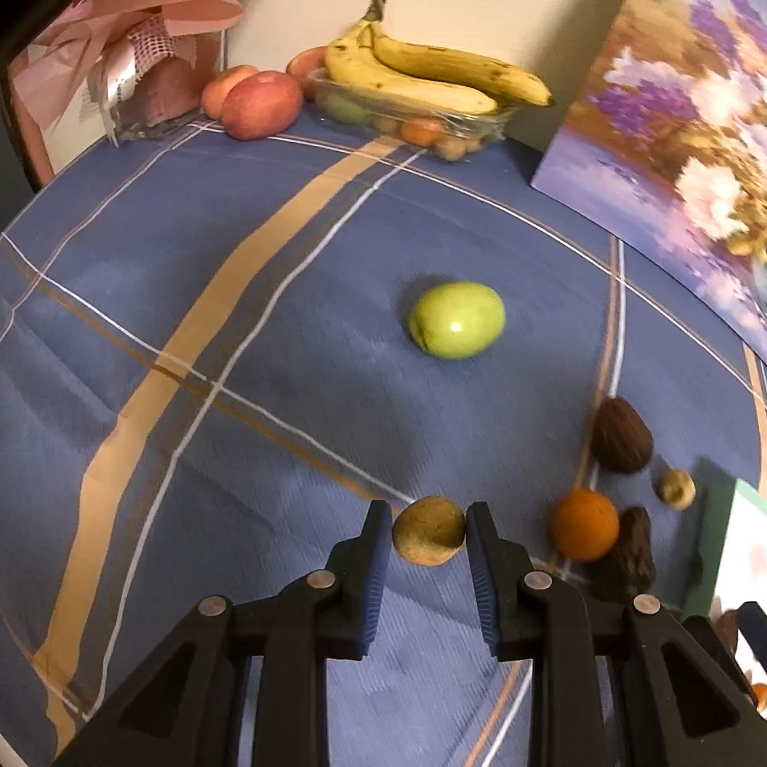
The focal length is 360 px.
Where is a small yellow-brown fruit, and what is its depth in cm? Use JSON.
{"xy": [429, 530], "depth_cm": 11.0}
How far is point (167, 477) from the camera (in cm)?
13.9
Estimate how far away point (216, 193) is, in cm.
20.1
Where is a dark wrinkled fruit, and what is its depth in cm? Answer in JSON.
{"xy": [625, 554], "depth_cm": 14.6}
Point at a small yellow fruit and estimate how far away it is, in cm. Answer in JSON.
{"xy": [676, 487], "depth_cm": 17.8}
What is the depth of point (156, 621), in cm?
11.4
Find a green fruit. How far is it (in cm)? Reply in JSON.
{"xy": [458, 320], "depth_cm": 16.5}
